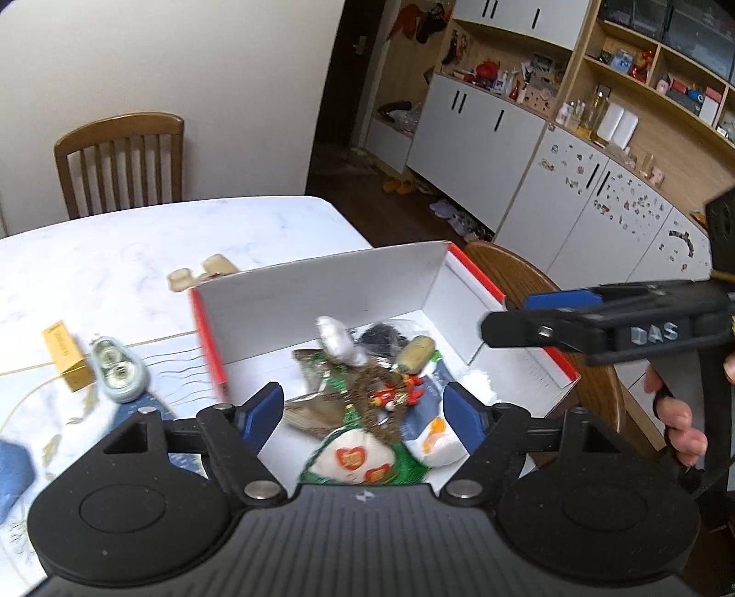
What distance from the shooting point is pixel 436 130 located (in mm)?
2214

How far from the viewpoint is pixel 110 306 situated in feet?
1.094

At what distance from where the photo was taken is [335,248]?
0.516 m

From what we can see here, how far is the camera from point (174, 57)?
75.3cm

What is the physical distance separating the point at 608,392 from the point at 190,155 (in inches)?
53.02

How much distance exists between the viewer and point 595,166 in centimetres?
135.6

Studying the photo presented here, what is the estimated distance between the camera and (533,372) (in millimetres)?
317

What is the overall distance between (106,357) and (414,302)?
362 millimetres

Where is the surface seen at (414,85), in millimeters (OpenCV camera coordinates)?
(428, -1915, 2529)

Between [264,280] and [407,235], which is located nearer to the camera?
[264,280]

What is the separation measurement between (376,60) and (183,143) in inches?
88.78

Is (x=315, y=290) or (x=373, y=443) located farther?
(x=315, y=290)

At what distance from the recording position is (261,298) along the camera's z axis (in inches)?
11.54

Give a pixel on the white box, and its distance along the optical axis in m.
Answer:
(322, 287), 0.328 m

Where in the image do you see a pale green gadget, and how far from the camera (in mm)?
(117,370), 266 mm

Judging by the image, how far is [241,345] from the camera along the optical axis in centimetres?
31.9

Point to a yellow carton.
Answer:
(67,358)

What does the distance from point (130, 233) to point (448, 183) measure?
2201mm

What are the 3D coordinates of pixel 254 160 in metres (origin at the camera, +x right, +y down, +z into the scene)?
(-0.422, -0.559, 1.192)
